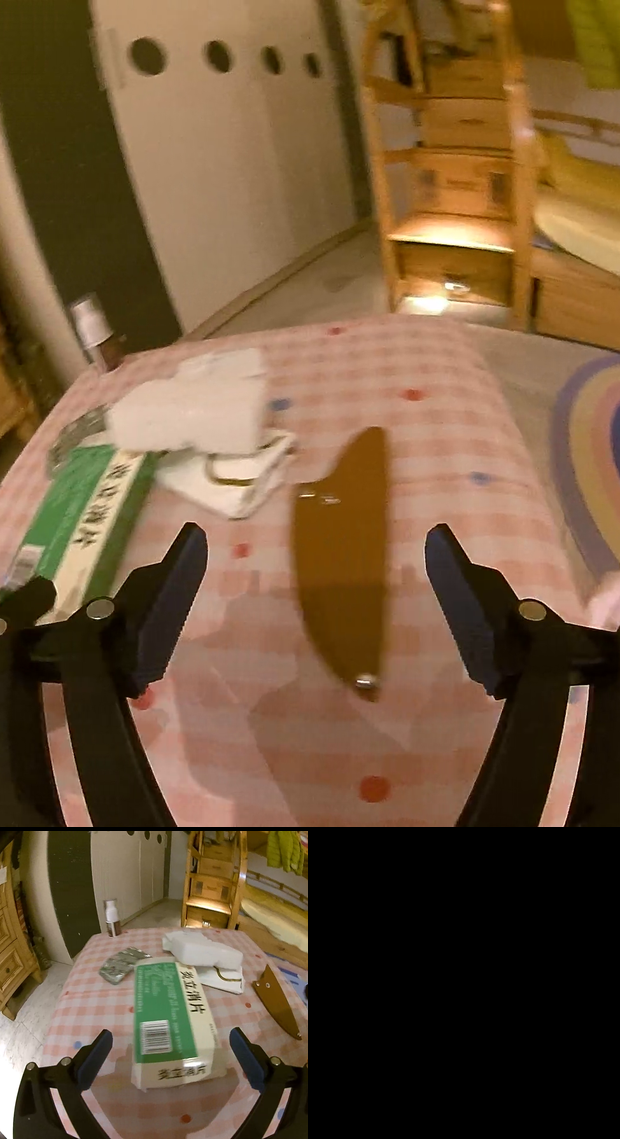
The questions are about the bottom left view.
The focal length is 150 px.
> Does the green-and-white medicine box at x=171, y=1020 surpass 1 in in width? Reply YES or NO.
YES
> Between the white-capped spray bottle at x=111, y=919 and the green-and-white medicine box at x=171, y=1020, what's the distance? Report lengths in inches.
10.6
